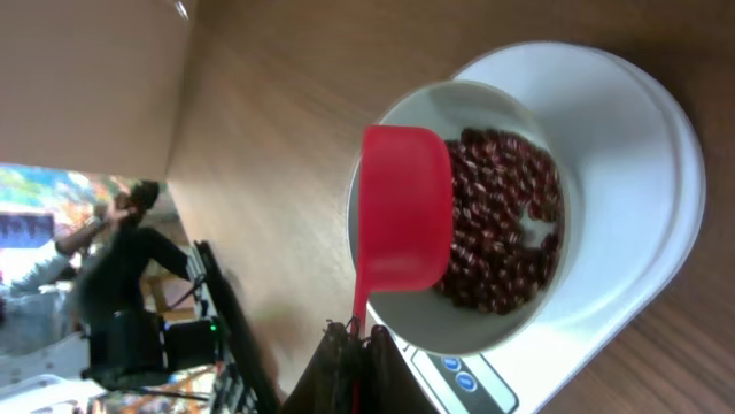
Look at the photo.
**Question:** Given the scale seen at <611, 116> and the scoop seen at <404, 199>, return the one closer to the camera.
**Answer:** That would be the scoop.

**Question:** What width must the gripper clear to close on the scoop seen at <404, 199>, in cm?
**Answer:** It's about 2.5 centimeters across.

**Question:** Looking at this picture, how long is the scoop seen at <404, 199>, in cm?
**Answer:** About 4.7 centimeters.

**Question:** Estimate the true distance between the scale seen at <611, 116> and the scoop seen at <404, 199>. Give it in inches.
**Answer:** About 4.5 inches.

